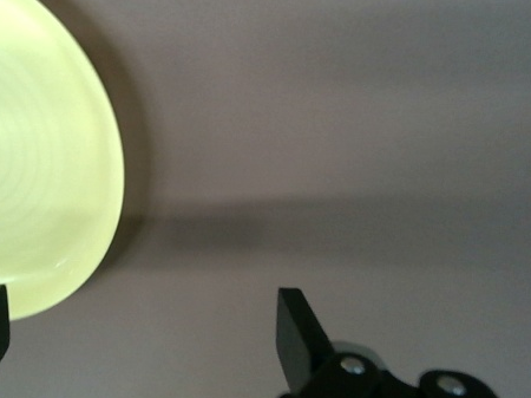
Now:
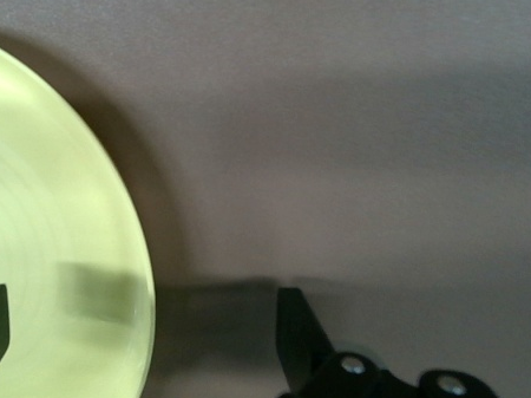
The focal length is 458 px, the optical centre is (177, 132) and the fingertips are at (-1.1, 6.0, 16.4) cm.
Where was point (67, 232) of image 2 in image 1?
[62, 147]
